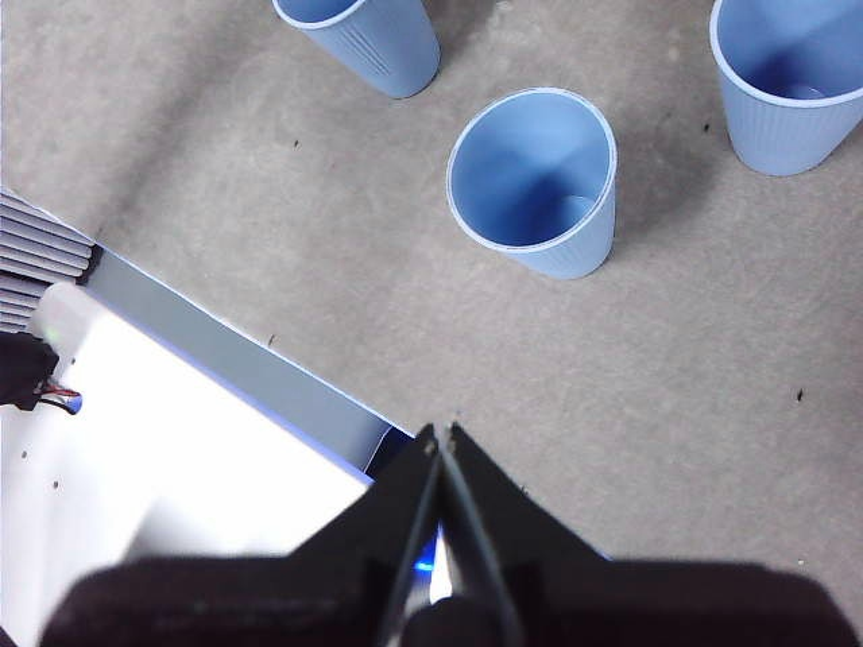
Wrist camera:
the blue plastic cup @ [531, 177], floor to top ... 0.128m
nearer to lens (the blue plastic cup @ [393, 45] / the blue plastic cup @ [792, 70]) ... the blue plastic cup @ [792, 70]
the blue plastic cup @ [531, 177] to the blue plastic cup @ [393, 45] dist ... 0.134m
